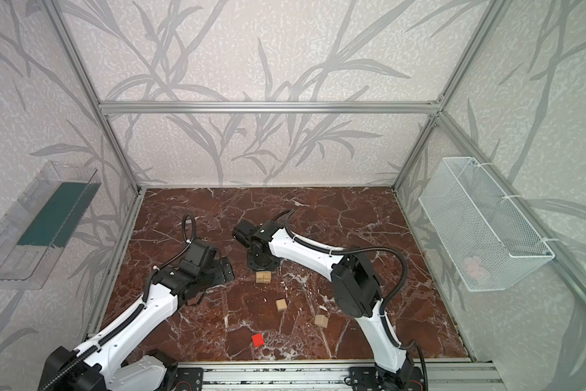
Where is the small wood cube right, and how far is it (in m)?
(321, 320), 0.850 m
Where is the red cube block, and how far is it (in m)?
(258, 340), 0.819 m
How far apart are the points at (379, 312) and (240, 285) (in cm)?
47.6
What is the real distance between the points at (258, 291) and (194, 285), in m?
0.38
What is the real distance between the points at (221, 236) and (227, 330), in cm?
35.6
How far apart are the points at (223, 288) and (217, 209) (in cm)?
36.2
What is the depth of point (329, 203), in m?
1.19
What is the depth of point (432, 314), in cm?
88.0
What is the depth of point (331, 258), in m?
0.57
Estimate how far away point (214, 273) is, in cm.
74.7
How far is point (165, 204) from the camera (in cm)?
117.8
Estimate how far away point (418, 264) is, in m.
1.00
